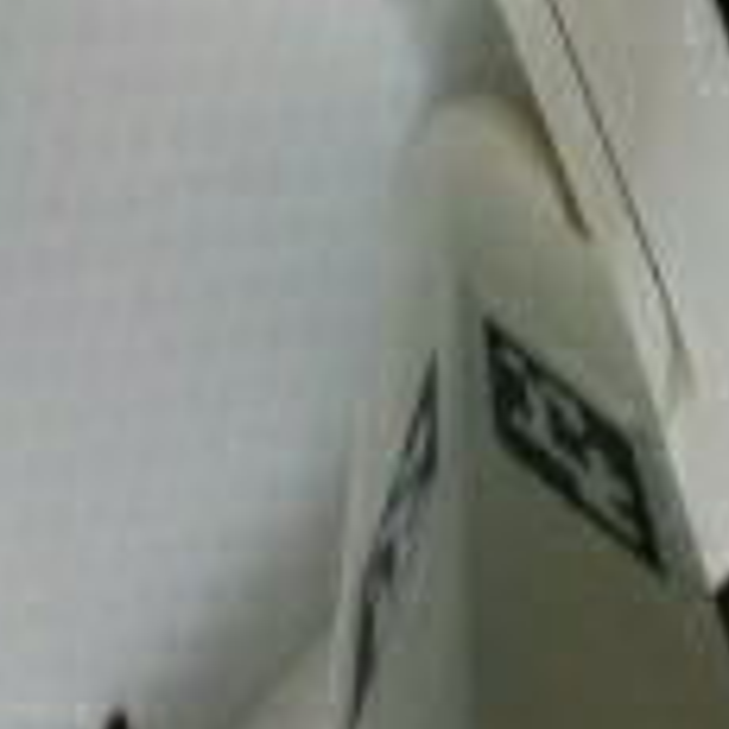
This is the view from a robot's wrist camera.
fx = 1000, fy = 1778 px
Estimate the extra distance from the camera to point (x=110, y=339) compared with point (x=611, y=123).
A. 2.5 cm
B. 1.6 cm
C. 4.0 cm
C
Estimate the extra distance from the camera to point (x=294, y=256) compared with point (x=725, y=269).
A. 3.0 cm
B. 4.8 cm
A
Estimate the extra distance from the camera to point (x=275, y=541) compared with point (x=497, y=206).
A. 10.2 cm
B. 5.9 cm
B
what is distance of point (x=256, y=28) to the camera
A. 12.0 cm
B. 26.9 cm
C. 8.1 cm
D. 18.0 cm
D
